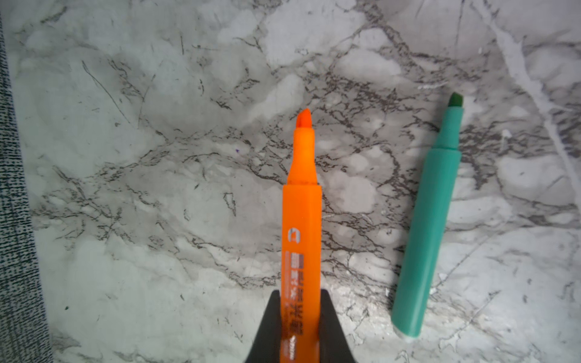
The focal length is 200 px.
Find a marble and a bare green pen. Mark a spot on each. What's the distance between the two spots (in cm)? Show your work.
Marble: pixel (157, 157), depth ≈ 15.0 cm
Bare green pen: pixel (428, 239), depth ≈ 10.4 cm
Difference across the image ≈ 17.6 cm
Depth difference = 15.0 - 10.4 = 4.6 cm
Distance = √(difference across the image² + depth difference²) = √(17.6² + 4.6²) = 18.2 cm
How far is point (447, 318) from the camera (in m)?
0.116
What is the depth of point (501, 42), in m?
0.099
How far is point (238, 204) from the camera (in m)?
0.139
